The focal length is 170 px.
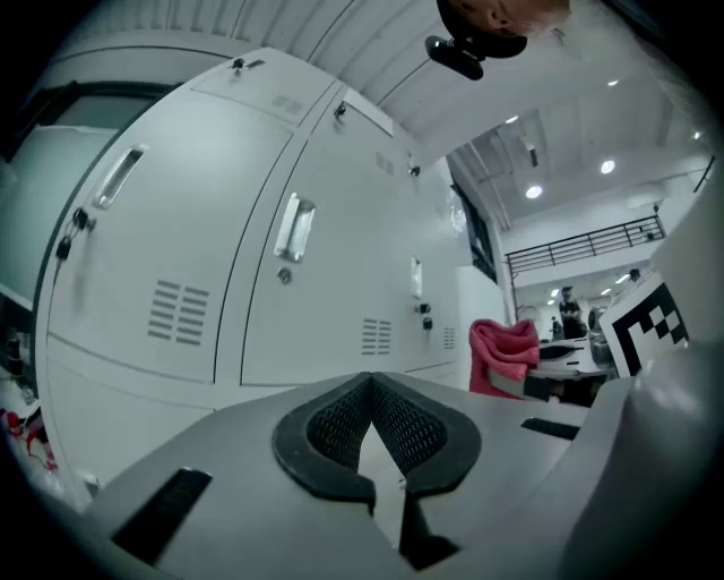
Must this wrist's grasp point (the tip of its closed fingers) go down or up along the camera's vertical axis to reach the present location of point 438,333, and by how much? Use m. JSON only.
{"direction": "down", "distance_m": 0.071}

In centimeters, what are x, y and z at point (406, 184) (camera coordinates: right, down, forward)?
(13.4, -33.2, 47.9)

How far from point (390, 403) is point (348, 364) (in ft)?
0.633

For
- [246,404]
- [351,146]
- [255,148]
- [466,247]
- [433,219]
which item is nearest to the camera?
[246,404]

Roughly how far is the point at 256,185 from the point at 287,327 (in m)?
0.215

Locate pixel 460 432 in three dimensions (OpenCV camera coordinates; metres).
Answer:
(0.036, 0.053, 0.047)

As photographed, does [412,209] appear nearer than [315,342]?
No

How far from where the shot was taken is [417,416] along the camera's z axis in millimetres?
66

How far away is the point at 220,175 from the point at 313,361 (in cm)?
30.3

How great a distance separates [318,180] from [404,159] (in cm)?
41.9

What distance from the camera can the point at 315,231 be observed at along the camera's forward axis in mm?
261

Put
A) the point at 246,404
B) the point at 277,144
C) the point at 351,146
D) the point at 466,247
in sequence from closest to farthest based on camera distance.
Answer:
the point at 246,404, the point at 277,144, the point at 351,146, the point at 466,247

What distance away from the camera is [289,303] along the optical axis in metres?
0.220

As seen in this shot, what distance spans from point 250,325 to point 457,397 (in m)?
0.218

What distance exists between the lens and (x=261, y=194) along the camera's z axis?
8.33 inches

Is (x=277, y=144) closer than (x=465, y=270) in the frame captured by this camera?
Yes

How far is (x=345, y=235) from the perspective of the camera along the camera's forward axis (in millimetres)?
299

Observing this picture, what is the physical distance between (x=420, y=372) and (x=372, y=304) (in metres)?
0.219

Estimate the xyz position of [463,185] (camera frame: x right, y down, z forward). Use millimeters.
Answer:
(2381, -2512, 3397)

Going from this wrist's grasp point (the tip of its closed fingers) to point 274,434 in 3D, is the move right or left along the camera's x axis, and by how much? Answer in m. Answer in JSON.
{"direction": "left", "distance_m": 0.041}

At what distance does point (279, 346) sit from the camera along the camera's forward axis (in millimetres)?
203

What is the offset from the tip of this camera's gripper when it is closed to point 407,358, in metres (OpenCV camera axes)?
(0.088, 0.098, 0.244)

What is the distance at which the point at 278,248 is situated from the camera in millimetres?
221

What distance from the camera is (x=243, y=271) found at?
188 mm

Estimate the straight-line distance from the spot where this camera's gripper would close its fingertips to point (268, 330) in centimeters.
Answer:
15.6

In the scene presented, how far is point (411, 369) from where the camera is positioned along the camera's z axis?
0.356 metres
